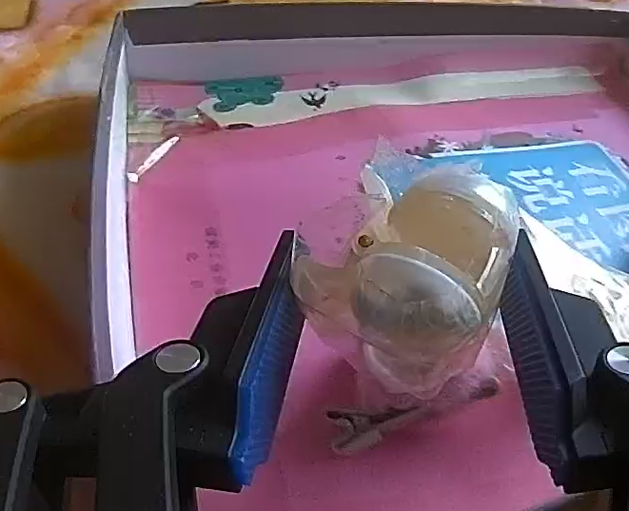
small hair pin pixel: (x=402, y=416)
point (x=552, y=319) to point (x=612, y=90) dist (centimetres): 27
